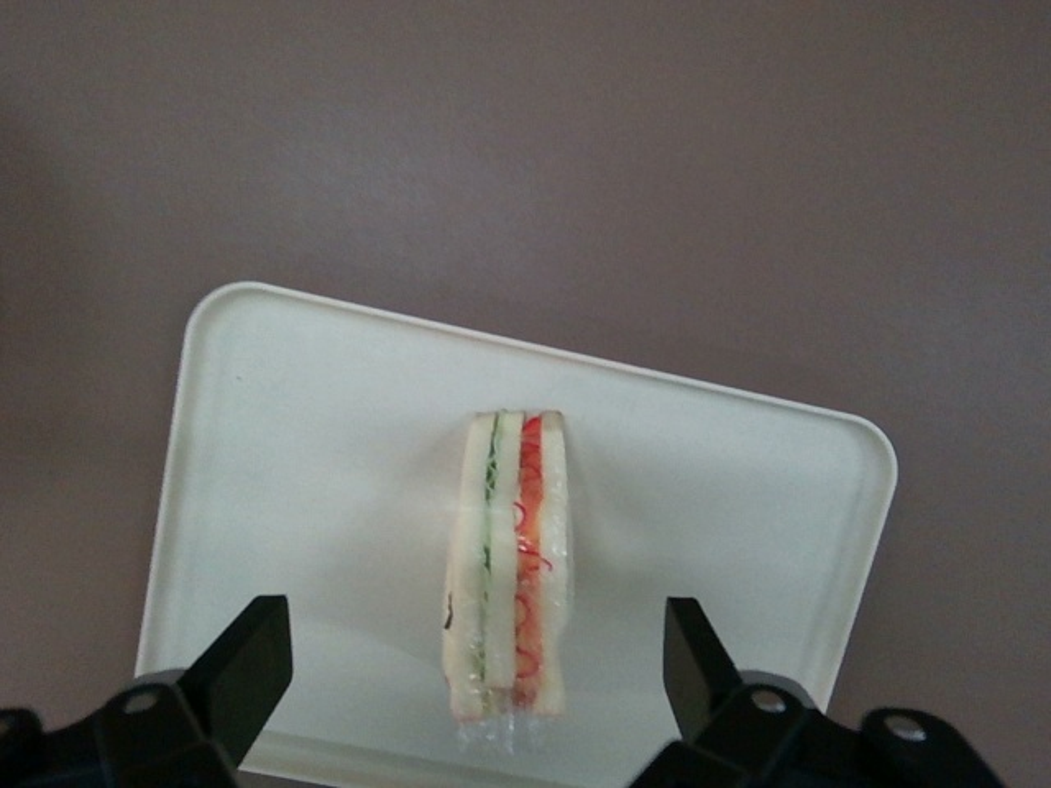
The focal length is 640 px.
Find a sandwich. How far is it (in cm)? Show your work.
Pixel: (511, 575)
Edges: (445, 568), (570, 568)
Size in the image = 570 - 445 = 125 px
Real size ≈ 6.0 cm
Distance from the camera = focal length × real size / size in the image = 640 × 6.0 / 125 = 30.7 cm
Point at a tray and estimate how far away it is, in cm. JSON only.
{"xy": [298, 427], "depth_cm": 33.6}
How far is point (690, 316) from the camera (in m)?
0.34
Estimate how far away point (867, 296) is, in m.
0.34
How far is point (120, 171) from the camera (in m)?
0.32
